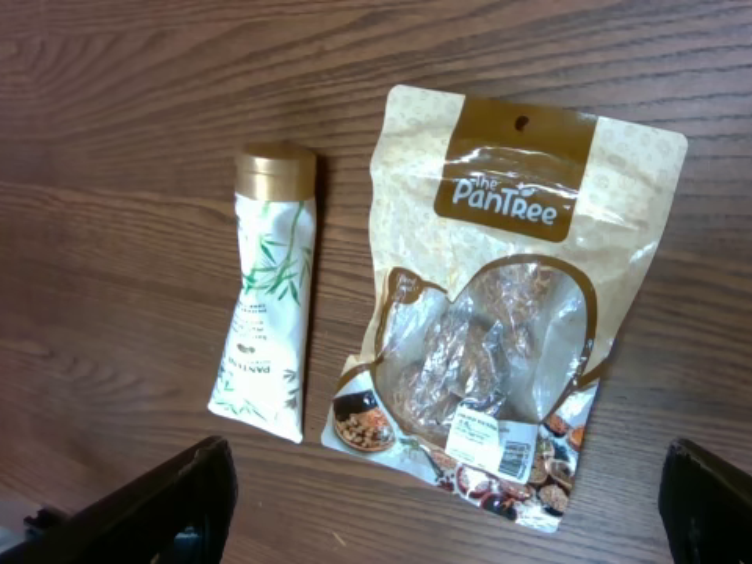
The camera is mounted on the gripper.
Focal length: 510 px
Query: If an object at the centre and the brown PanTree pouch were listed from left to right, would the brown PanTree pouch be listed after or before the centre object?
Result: after
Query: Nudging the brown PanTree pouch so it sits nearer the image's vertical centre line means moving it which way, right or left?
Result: left
